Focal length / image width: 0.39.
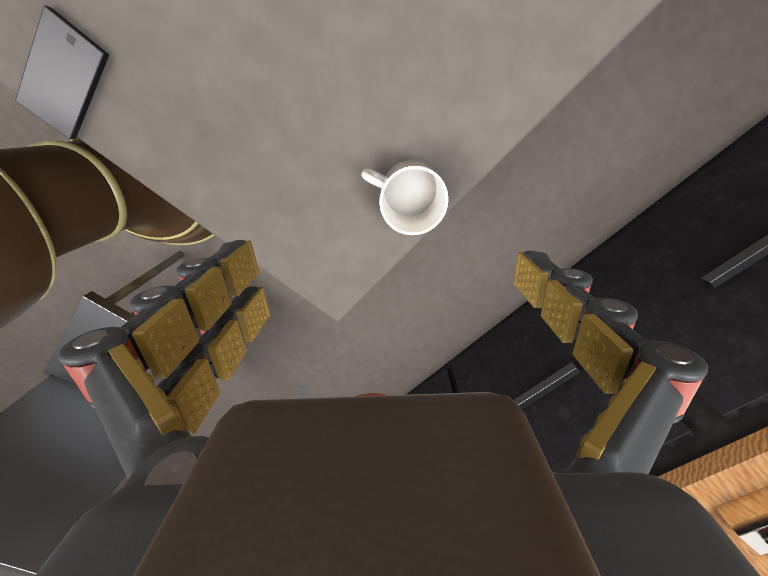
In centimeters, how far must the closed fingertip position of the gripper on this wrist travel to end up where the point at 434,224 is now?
33.5

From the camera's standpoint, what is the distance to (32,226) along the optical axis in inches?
23.00

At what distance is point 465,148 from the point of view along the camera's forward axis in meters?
0.517

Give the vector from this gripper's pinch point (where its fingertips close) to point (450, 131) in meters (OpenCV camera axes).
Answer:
(0.103, -0.238, 0.336)

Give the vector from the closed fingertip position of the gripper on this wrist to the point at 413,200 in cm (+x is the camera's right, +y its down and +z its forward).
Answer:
(4.9, -14.2, 38.2)

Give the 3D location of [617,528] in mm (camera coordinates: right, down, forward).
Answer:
(29, 30, 40)

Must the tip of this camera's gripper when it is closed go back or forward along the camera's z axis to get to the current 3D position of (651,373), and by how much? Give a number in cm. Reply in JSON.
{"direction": "back", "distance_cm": 8.4}

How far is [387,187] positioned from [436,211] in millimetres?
97

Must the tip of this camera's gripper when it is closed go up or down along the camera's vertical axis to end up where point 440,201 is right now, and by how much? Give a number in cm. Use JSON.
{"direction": "up", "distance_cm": 12.8}

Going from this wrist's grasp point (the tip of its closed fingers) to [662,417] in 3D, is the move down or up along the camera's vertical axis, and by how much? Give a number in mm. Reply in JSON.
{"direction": "down", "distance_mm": 39}

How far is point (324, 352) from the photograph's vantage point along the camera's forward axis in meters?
1.684

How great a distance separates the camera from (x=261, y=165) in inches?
20.95

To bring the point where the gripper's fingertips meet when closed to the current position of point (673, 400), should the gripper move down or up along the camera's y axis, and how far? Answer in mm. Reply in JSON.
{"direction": "down", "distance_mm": 37}

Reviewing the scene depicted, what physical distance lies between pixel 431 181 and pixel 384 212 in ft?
0.378

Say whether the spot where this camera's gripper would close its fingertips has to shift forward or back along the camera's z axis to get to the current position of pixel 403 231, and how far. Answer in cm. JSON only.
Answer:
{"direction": "forward", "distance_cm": 32.1}

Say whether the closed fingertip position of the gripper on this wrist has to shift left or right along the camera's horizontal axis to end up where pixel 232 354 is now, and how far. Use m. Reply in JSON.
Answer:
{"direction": "left", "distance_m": 0.066}

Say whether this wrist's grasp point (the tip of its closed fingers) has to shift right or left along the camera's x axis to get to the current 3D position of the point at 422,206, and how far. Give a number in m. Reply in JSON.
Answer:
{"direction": "right", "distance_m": 0.065}

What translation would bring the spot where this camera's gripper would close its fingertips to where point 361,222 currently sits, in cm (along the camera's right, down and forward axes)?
(-4.2, -11.0, 40.7)

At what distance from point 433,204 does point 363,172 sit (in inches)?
5.38

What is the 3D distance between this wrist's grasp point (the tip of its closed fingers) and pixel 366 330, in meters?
1.465
